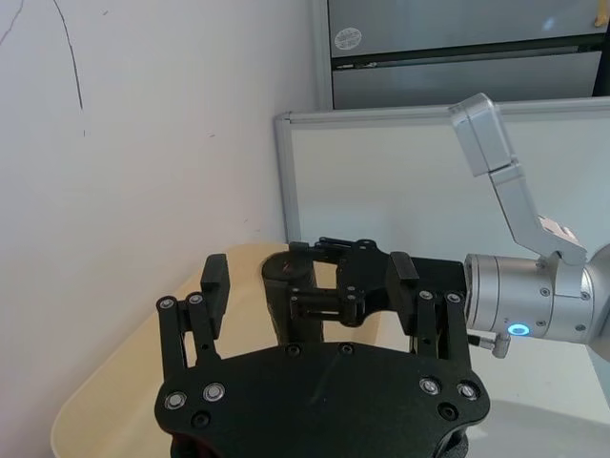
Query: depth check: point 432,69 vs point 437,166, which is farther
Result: point 432,69
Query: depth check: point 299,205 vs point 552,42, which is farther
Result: point 552,42
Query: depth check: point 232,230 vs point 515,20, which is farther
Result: point 515,20
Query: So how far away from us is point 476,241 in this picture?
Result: 78.0 centimeters
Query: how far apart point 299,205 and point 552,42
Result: 83.8 centimeters
